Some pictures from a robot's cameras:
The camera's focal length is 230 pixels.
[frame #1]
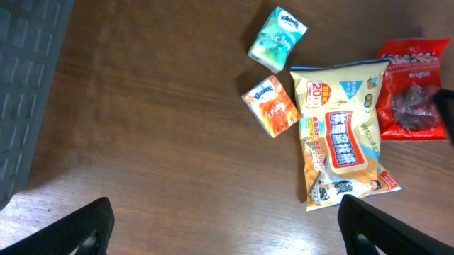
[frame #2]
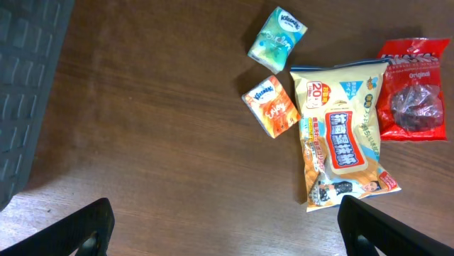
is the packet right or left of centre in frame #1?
right
